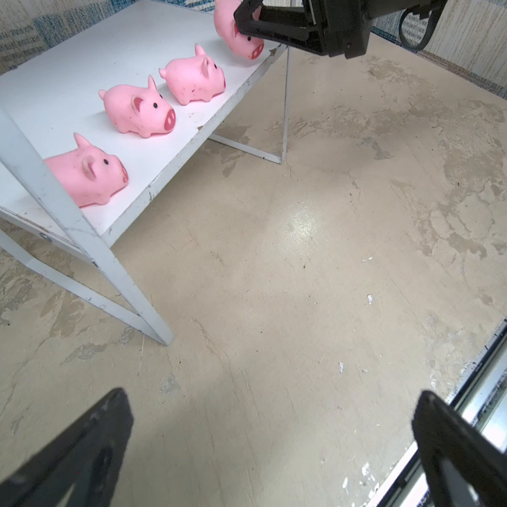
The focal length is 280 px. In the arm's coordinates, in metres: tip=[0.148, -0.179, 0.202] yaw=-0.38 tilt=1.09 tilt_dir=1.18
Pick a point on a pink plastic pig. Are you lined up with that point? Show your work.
Pink plastic pig: at (194, 76)
Where the gripper would land, going straight down: (270, 443)
Error right in the picture ≈ -0.059 m
Error up in the picture ≈ 0.212 m
Picture right, in the arm's axes = (cos(yaw), sin(yaw)) = (cos(-0.38), sin(-0.38)) = (0.929, -0.371)
Picture up, in the arm's axes = (-sin(yaw), cos(yaw)) = (0.371, 0.929)
Move = error right · picture right + error up · picture up = -0.059 · (0.929, -0.371) + 0.212 · (0.371, 0.929) = (0.024, 0.219) m
New position = tip + move = (0.148, -0.179) + (0.024, 0.219) = (0.172, 0.040) m
Distance to move = √(0.024² + 0.219²) = 0.220 m
Lined up (within 0.02 m)? 0.220 ≥ 0.02, so no
